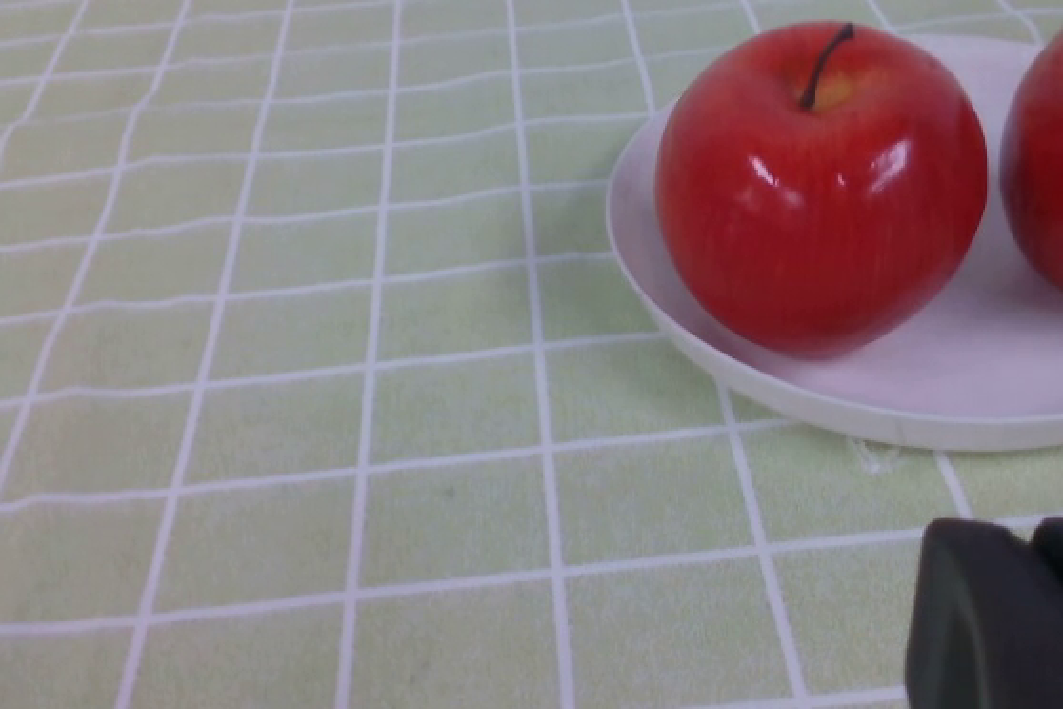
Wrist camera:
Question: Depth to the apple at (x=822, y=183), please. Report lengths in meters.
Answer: 0.26 m

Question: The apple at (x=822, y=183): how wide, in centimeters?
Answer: 8 cm

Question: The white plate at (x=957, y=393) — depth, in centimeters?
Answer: 30 cm

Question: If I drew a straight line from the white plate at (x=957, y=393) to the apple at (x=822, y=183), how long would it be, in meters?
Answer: 0.07 m

